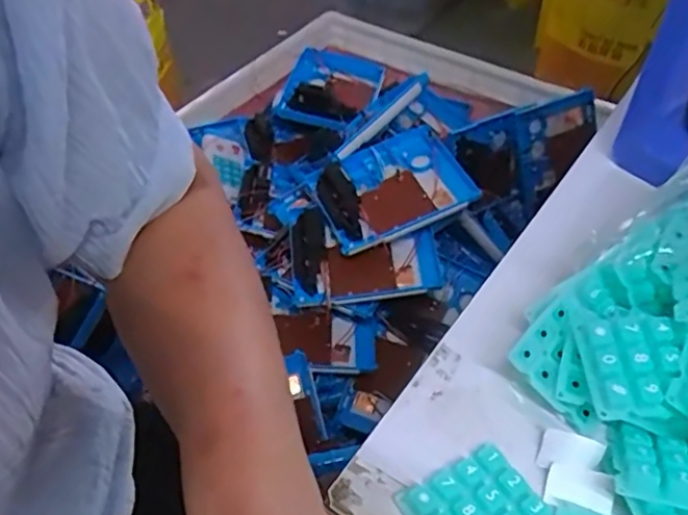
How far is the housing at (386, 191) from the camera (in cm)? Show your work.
Endpoints: (327, 222), (459, 162)
Physical size ≈ 16.5 cm
Size in the image = √((459 − 327)² + (222 − 162)²) = 145 px
Focal length ≈ 630 px
Depth = focal length × physical size / size in the image = 630 × 16.5 / 145 = 71.7 cm
